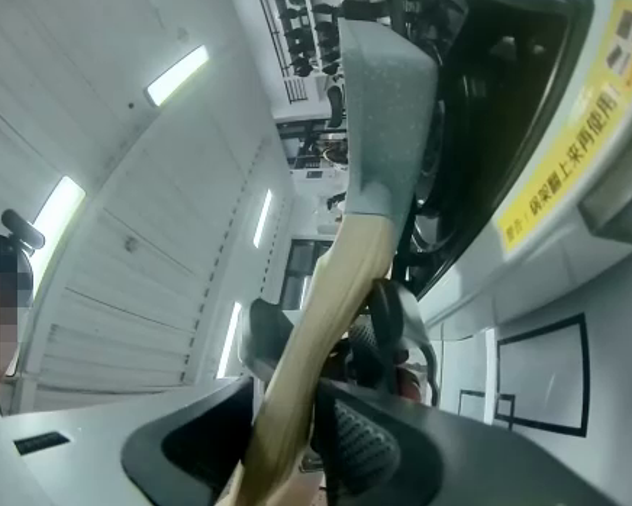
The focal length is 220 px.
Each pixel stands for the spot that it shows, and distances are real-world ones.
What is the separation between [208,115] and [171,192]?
1346mm

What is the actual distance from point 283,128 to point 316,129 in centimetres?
76.2

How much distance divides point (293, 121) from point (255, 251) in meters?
3.119

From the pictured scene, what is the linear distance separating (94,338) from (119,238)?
951 millimetres

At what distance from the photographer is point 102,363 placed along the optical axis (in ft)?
4.167

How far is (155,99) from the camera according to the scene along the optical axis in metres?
1.415

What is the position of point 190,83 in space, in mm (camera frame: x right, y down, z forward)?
(-1514, -2228, 2165)

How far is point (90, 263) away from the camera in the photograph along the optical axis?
4.156 feet

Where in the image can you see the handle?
[323, 297]

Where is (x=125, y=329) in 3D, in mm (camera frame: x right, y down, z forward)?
(-1858, 729, 1580)

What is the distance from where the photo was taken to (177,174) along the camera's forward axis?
226.9cm

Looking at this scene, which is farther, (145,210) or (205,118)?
(205,118)

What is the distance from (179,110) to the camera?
2.102 metres

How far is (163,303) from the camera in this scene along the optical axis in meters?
2.113

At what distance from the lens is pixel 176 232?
2.315 meters

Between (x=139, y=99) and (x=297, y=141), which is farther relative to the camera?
(x=297, y=141)

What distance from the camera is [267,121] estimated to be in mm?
4370

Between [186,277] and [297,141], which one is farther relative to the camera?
[297,141]
